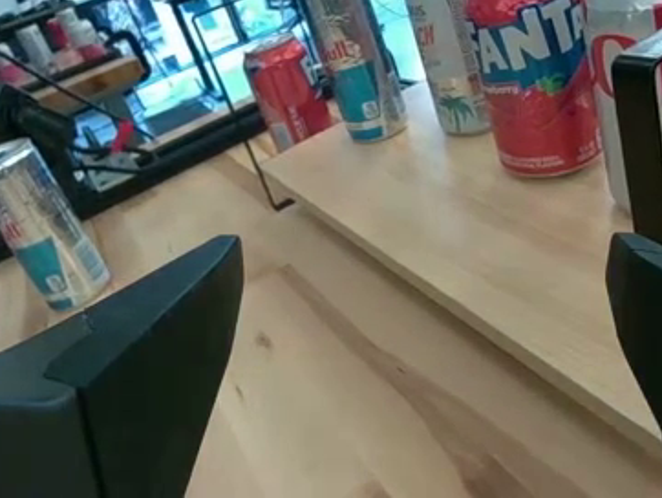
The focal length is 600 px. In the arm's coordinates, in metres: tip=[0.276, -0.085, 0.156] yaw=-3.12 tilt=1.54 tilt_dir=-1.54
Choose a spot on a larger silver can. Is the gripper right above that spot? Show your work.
Larger silver can: at (6, 171)
Spot straight below the gripper: below the image
Gap right in the image ≈ -0.309 m
Gap up in the image ≈ 0.310 m
Image right, in the arm's axes = (cos(yaw), sin(yaw)) = (cos(-3.12), sin(-3.12)) = (-1.000, -0.022)
Image up, in the arm's axes = (-sin(yaw), cos(yaw)) = (0.022, -1.000)
Move = gap right × image right + gap up × image up = -0.309 × (-1.000, -0.022) + 0.310 × (0.022, -1.000) = (0.316, -0.303) m
Target = tip + move = (0.276, -0.085) + (0.316, -0.303) = (0.592, -0.388) m
Length of the move = √(0.316² + (-0.303)²) = 0.438 m
Lined up (within 0.02 m)? 0.438 ≥ 0.02, so no
